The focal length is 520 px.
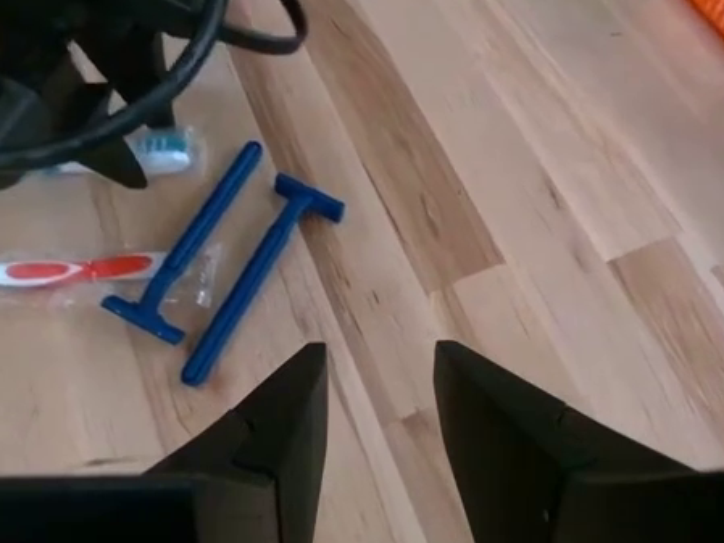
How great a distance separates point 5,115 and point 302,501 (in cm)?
16.5

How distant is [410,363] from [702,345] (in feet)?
0.438

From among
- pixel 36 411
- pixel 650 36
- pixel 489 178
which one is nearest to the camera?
pixel 36 411

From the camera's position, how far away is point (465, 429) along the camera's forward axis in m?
0.087

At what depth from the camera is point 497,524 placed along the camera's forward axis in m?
0.076

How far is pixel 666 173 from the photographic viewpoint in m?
0.277

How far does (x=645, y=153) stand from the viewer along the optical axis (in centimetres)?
28.2

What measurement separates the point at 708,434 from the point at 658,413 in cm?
2.1

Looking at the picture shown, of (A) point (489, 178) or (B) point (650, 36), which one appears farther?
(B) point (650, 36)

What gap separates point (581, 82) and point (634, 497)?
30.0 cm

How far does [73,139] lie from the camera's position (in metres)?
0.172

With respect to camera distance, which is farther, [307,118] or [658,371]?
[307,118]

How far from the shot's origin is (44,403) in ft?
0.777

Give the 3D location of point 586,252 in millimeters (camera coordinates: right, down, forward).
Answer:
(110, -10, 261)

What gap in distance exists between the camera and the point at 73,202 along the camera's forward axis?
0.908ft

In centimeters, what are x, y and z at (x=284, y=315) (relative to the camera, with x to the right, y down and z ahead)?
(-3.8, 2.1, 25.2)

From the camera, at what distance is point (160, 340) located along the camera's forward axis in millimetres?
247

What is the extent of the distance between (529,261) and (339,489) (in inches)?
5.50

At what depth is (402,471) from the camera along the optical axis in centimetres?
22.5

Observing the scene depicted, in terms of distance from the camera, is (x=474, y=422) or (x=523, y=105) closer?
(x=474, y=422)

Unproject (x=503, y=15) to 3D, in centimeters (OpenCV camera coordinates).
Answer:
(8.6, -15.7, 32.1)

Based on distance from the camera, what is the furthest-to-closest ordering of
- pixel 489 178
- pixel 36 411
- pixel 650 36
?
pixel 650 36 → pixel 489 178 → pixel 36 411

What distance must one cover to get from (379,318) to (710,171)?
0.623 feet
